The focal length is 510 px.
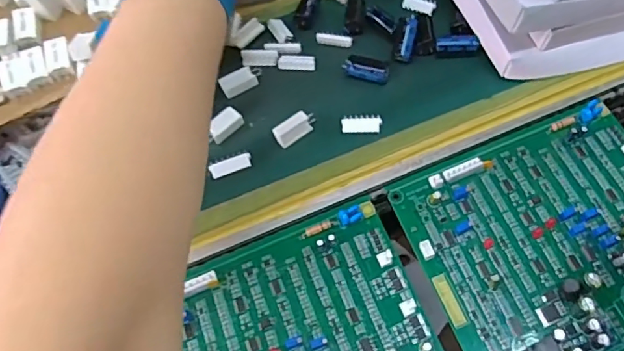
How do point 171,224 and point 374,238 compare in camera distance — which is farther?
point 374,238

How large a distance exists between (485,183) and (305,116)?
134 mm

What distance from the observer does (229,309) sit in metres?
0.331

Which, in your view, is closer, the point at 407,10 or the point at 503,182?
the point at 503,182

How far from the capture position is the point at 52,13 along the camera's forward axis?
14.50 inches

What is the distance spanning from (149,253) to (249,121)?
204 millimetres

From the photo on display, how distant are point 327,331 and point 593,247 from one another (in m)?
0.175

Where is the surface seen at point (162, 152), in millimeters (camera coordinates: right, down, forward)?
(-57, -9, 209)

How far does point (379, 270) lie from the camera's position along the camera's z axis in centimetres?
32.8

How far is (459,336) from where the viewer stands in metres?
0.305

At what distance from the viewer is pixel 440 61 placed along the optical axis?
0.384m

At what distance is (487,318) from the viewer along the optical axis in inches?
12.00

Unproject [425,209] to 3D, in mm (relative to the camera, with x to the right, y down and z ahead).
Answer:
(77, 23, 341)

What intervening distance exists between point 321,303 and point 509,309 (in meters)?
0.115

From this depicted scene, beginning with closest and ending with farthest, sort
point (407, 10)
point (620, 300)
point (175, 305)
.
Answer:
point (175, 305) < point (620, 300) < point (407, 10)

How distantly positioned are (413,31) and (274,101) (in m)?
0.118

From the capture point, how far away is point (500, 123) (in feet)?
1.168

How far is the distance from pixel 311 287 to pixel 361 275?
0.106 ft

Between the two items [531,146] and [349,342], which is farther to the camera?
[531,146]

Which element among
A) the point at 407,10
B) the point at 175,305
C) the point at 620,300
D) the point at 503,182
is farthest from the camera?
the point at 407,10

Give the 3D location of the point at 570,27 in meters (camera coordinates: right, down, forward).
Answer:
(0.179, -0.102, 0.330)

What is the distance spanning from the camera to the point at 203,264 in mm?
348

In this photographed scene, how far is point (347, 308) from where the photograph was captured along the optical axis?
1.051ft
